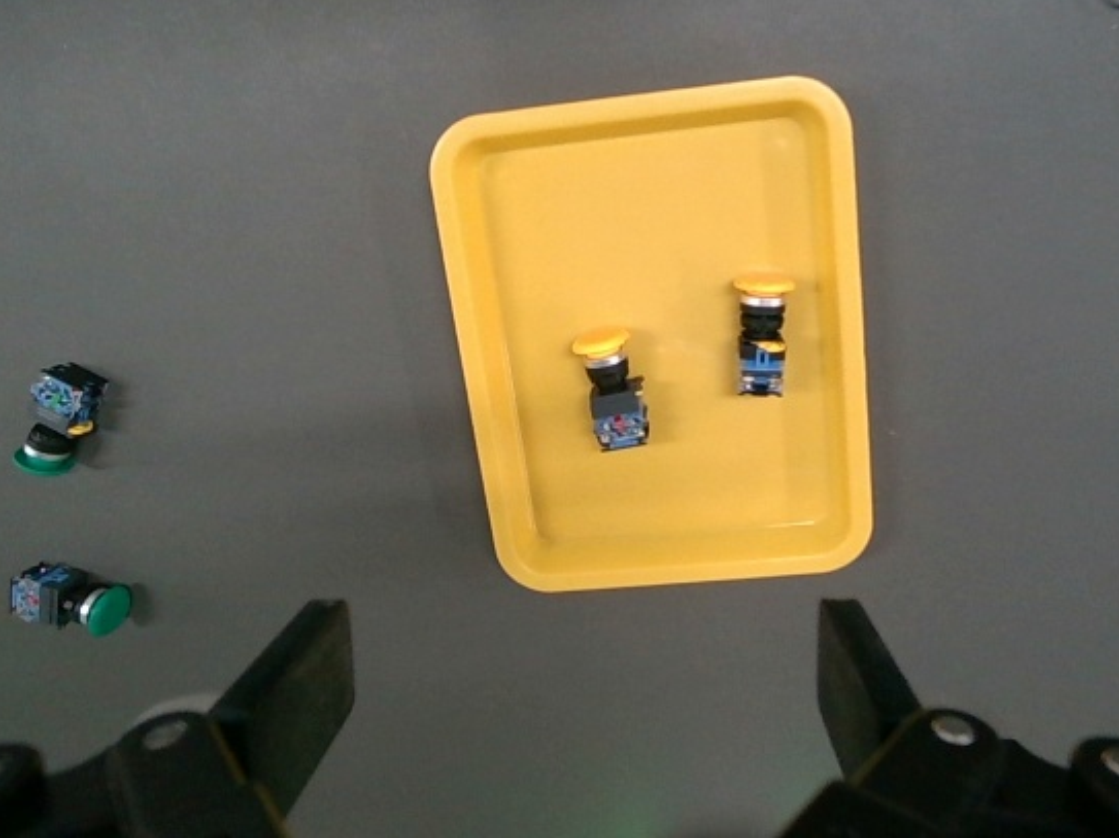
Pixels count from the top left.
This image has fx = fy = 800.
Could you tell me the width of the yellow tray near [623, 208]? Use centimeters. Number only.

26.4

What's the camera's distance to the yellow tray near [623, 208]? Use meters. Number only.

0.534

